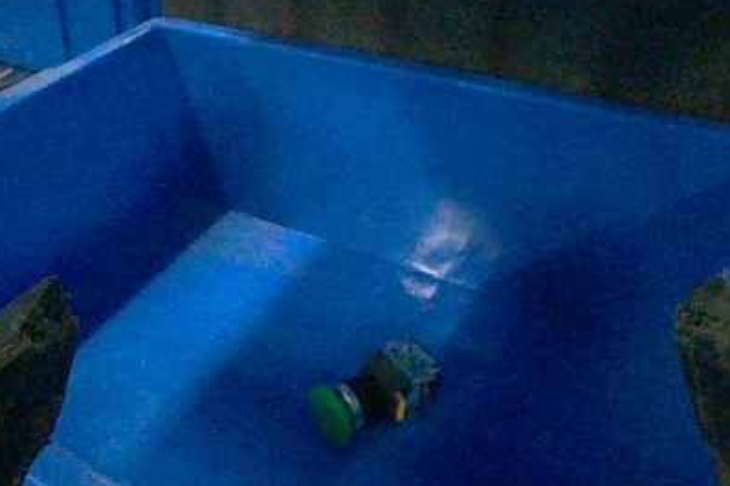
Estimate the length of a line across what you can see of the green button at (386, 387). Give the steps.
Real size: about 8.0 cm
Edge pixels: (320, 427), (435, 358)
Size in pixels = sqrt((435 - 320)^2 + (427 - 358)^2) = 134 px
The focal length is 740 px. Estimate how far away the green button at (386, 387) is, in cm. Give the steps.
Depth = focal length * real size / size in pixels = 740 * 8.0 / 134 = 44.2 cm
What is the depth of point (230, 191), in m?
0.63
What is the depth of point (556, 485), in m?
0.40
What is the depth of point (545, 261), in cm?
49.0
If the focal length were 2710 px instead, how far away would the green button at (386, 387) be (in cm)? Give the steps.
Depth = focal length * real size / size in pixels = 2710 * 8.0 / 134 = 161.8 cm
